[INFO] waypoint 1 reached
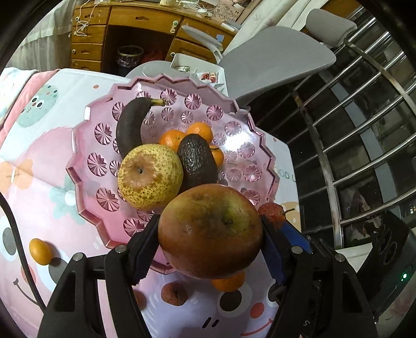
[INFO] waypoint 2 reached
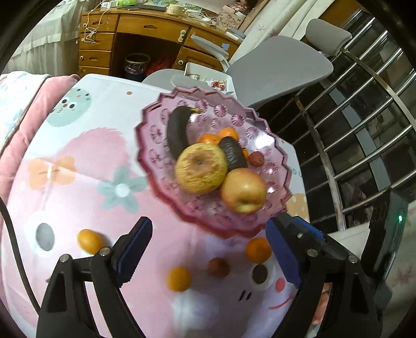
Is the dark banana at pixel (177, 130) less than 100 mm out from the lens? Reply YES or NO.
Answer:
NO.
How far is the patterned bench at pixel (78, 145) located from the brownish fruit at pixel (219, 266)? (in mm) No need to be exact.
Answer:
About 287 mm.
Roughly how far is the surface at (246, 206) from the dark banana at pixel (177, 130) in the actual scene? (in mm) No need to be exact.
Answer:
About 148 mm.
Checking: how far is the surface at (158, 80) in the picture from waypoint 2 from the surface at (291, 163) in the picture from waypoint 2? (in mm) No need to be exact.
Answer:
About 654 mm.
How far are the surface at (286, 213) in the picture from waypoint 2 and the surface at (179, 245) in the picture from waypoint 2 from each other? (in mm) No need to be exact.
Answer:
About 147 mm.
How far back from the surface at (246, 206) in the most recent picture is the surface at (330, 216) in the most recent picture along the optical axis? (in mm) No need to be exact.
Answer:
About 182 mm.
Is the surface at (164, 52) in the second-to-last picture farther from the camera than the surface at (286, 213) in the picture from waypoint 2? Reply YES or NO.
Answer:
YES.
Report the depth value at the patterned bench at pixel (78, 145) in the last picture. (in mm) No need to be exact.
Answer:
About 198 mm.
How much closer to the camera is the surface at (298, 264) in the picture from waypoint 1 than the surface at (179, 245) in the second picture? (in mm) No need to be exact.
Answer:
149 mm.
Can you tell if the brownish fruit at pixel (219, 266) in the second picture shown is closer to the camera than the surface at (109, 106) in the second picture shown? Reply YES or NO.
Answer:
YES.
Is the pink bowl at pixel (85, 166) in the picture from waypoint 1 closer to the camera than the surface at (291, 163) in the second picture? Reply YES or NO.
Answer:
YES.
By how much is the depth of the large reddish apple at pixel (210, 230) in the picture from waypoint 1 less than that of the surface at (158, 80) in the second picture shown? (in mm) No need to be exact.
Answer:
545 mm.
